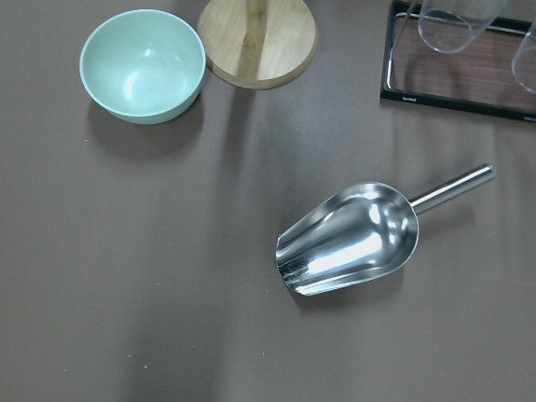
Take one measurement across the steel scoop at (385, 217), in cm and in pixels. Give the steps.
Physical span ≈ 9.1 cm
Endpoints: (375, 181), (399, 268)
Span in the image = √((399 - 375)² + (268 - 181)²) = 90 px
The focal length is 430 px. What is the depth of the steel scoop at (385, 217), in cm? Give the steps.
Distance = focal length · physical span / span in the image = 430 · 9.1 / 90 = 43.5 cm
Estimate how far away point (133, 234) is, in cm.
46.6
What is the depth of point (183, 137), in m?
0.497
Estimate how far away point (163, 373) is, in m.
0.429
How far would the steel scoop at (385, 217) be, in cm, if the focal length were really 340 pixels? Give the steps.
Distance = focal length · physical span / span in the image = 340 · 9.1 / 90 = 34.4 cm
